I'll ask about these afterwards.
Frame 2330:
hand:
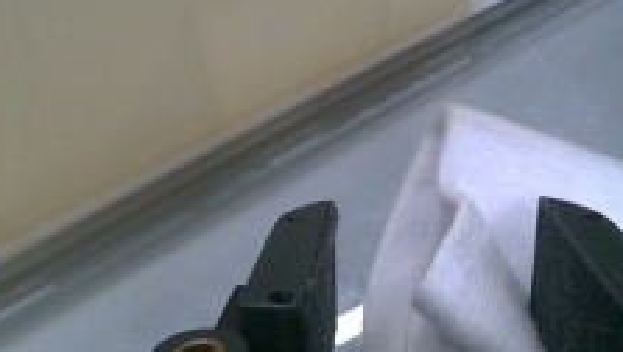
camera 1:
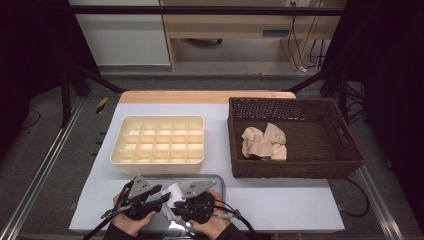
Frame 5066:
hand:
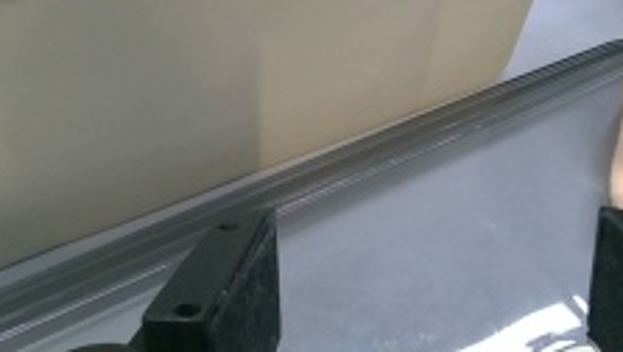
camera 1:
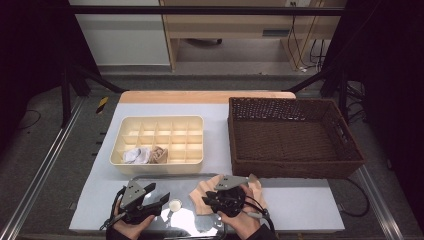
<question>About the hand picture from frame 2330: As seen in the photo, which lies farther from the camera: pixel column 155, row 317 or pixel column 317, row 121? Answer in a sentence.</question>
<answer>Between pixel column 317, row 121 and pixel column 155, row 317, the one that lies farther from the camera is pixel column 317, row 121.</answer>
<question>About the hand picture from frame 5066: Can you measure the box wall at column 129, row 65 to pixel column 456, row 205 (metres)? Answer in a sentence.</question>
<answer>The actual distance between the box wall at column 129, row 65 and pixel column 456, row 205 is close to 0.10 metres.</answer>
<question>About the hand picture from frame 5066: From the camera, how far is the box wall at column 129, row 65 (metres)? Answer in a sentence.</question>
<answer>The z-distance from the camera to the box wall at column 129, row 65 is 0.13 metres.</answer>
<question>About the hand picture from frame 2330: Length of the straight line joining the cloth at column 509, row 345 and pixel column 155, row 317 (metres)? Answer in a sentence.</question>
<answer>Going straight from the cloth at column 509, row 345 to pixel column 155, row 317 covers 0.09 metres.</answer>
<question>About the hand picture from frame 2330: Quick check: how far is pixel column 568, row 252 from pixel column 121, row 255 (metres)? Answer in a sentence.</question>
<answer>Taking depth into account, pixel column 568, row 252 and pixel column 121, row 255 are 0.11 metres apart.</answer>
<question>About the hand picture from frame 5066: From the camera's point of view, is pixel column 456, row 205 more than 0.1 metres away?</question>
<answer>Yes</answer>
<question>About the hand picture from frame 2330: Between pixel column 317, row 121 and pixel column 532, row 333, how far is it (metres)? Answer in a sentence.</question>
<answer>The distance from pixel column 532, row 333 to pixel column 317, row 121 is 0.10 metres.</answer>
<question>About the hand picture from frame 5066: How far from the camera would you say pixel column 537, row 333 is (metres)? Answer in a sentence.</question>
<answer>The z-distance from the camera to pixel column 537, row 333 is 0.15 metres.</answer>
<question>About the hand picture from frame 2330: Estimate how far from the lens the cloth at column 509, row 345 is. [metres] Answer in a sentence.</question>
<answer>The distance between the camera and the cloth at column 509, row 345 comes out to 0.09 metres.</answer>
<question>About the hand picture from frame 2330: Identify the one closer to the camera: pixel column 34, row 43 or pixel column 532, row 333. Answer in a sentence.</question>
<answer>Comparing pixel column 34, row 43 with pixel column 532, row 333, the nearer to the camera is pixel column 532, row 333.</answer>
